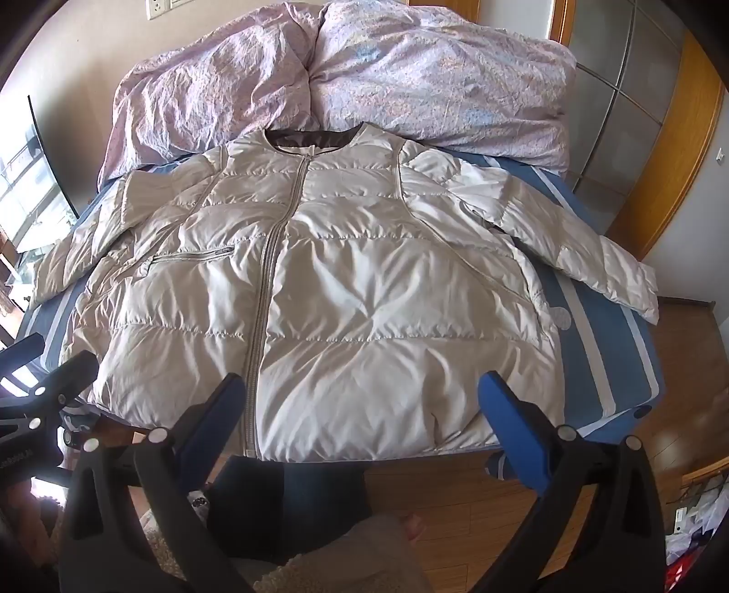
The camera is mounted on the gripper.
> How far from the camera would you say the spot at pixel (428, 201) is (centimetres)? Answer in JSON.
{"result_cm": 32}
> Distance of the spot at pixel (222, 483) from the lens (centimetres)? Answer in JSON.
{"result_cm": 34}
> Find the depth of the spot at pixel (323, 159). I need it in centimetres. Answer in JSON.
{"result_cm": 41}
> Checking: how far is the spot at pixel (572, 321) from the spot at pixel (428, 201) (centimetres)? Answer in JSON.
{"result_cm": 23}
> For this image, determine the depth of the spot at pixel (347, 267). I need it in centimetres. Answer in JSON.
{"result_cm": 24}
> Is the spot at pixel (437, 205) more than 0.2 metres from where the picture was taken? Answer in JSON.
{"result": true}
